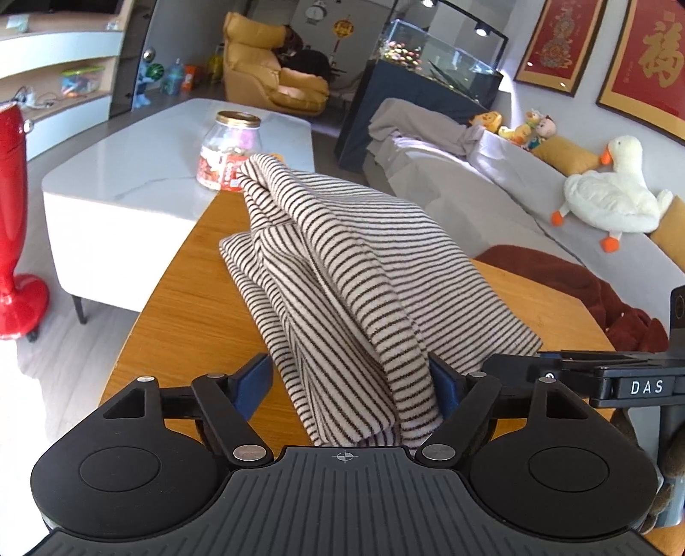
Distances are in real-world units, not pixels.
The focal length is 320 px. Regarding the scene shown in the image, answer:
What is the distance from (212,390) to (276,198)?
0.102 m

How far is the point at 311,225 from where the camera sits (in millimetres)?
137

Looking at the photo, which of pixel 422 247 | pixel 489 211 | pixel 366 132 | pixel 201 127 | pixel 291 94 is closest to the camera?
pixel 422 247

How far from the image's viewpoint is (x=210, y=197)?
0.526 meters

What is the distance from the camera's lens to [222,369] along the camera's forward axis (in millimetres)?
160

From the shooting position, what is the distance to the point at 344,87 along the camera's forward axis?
3824 millimetres

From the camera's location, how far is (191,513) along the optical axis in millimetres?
42

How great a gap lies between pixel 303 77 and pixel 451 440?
2572 mm

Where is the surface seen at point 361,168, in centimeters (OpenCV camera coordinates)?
(13.1, -84.1, 224.7)

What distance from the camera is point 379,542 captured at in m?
0.039

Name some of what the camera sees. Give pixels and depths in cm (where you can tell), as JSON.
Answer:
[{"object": "glass jar", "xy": [229, 150]}, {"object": "plush goose", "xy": [612, 193], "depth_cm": 89.9}, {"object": "grey sofa", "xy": [492, 201], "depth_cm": 116.7}, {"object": "red stand", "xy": [13, 223]}, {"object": "white coffee table", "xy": [141, 171], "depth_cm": 52.4}, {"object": "round wooden table", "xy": [184, 308], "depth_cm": 18.1}]

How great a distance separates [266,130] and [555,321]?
104.6 centimetres

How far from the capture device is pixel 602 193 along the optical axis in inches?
36.58

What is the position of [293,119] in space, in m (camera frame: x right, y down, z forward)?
(-0.231, -0.758, 1.336)

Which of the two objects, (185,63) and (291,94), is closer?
(291,94)

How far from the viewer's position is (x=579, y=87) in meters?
1.253

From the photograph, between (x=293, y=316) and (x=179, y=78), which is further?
(x=179, y=78)

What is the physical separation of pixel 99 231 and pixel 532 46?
108.81 inches
